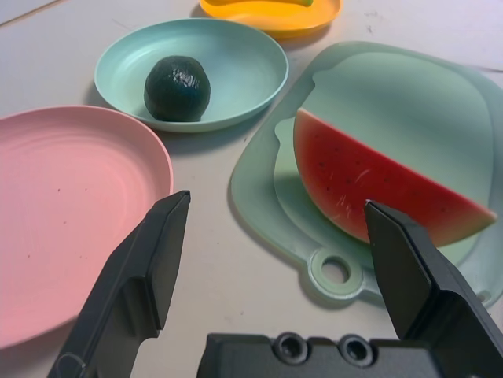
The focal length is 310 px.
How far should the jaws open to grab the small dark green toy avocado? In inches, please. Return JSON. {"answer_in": 2.2}
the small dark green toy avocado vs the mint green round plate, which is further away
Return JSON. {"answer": "mint green round plate"}
